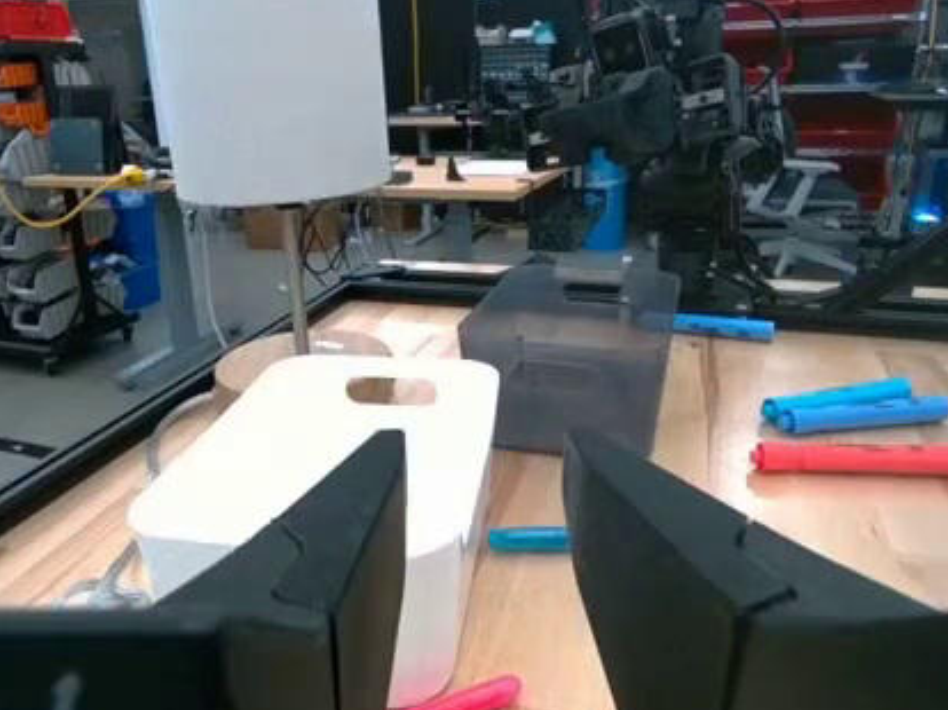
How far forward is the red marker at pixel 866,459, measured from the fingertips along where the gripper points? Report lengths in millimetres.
305 millimetres
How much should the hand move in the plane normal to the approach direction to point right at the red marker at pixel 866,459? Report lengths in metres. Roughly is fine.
Right 0.26 metres, down 0.17 metres
